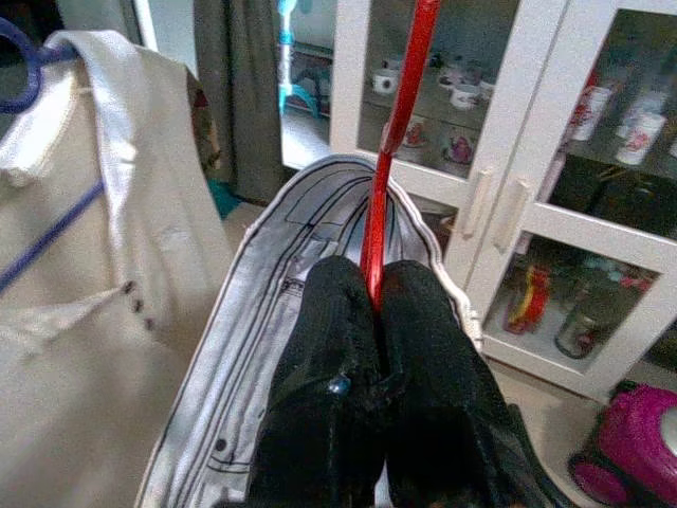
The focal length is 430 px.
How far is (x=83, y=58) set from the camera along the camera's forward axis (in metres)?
0.270

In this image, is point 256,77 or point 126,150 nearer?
point 126,150

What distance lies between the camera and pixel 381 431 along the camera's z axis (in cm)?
6.2

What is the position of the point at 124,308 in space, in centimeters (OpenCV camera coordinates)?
(-15.6, 4.4, 30.7)

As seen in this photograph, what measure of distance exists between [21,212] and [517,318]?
3.161 feet

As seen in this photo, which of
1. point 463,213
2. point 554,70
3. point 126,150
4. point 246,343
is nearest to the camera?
point 246,343

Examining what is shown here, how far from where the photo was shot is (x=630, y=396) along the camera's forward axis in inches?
34.07

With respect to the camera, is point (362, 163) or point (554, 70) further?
point (554, 70)

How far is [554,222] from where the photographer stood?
0.775 m

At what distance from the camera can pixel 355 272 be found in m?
0.089

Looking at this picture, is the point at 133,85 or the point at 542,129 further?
the point at 542,129

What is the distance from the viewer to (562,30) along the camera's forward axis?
2.026 ft

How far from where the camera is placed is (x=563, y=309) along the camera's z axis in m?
0.998

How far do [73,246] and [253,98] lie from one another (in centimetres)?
104.8

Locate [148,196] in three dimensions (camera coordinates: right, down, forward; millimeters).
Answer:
(-149, -41, 332)

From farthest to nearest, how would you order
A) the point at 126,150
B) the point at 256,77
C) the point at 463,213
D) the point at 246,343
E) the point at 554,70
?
the point at 256,77, the point at 463,213, the point at 554,70, the point at 126,150, the point at 246,343

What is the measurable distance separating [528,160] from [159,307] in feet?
2.126

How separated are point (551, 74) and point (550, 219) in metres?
0.254

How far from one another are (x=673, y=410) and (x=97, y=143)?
104.5 cm

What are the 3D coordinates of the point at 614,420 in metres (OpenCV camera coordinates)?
(0.546, 0.342, 0.840)

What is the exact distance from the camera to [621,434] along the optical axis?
0.812 meters

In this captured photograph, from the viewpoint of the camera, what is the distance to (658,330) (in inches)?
31.72

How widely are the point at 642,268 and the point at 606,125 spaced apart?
0.266 meters
